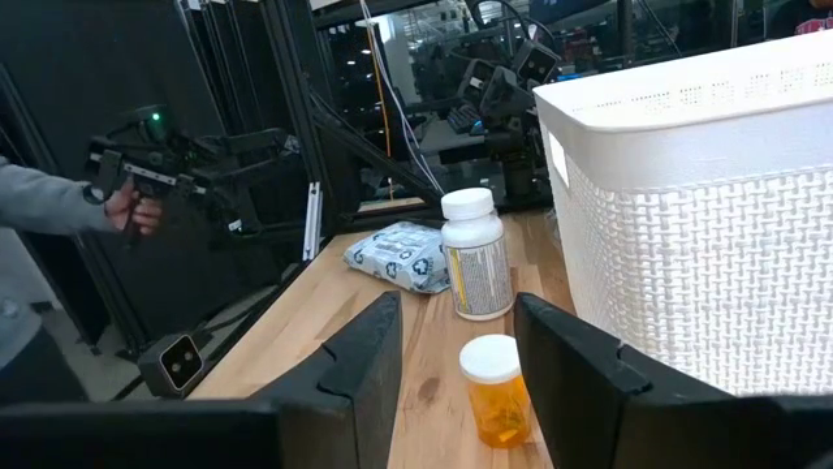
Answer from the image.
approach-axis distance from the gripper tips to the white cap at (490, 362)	13.0 cm.
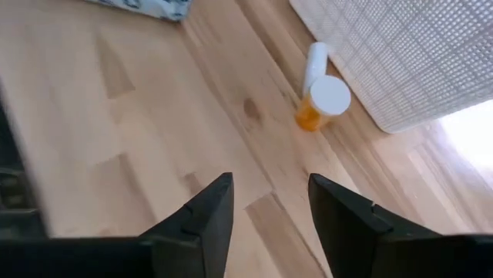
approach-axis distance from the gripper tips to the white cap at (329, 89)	17.3 cm.
